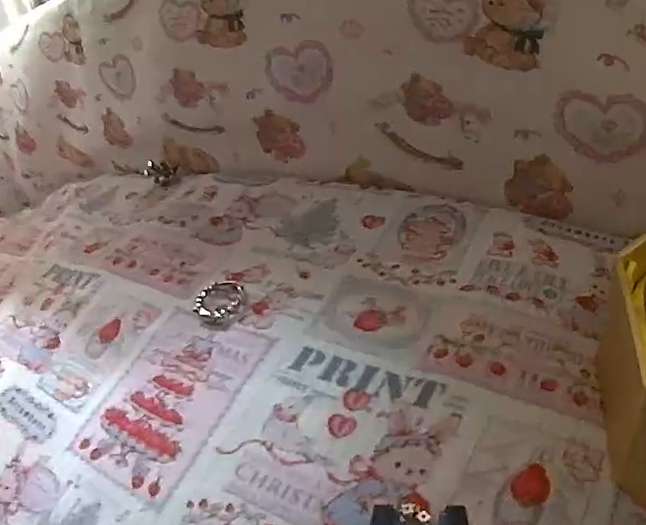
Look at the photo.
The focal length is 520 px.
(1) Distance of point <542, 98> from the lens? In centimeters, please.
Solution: 18 centimeters
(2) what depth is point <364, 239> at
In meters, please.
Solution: 0.22 meters
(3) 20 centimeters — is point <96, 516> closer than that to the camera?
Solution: yes
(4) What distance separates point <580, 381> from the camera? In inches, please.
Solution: 6 inches
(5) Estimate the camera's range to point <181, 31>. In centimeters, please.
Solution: 24 centimeters
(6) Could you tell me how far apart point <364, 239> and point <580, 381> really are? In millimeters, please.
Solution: 108 millimeters
